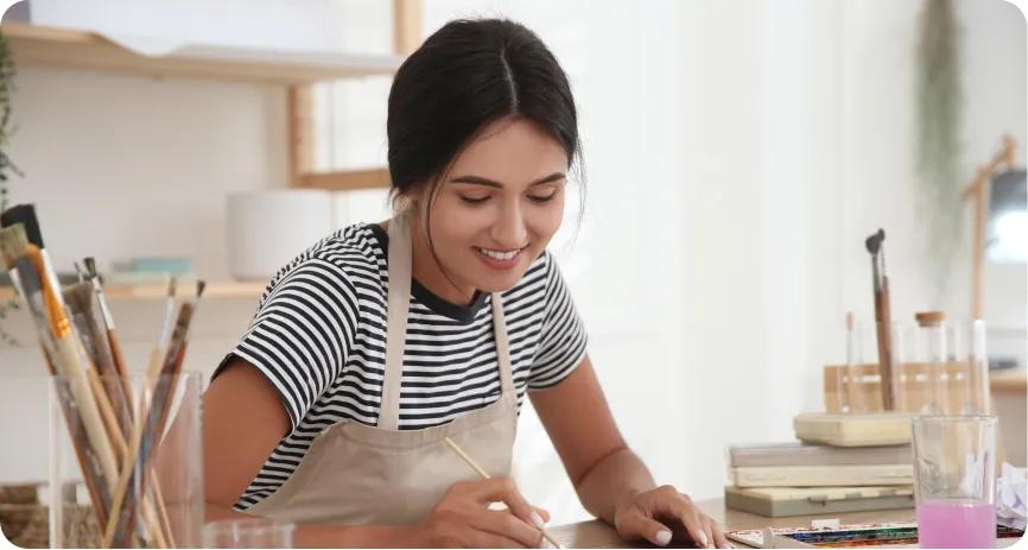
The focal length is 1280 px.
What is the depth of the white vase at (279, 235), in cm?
270.5
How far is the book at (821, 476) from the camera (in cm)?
166.8
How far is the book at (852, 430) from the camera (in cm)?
168.2
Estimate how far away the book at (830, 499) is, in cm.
164.5
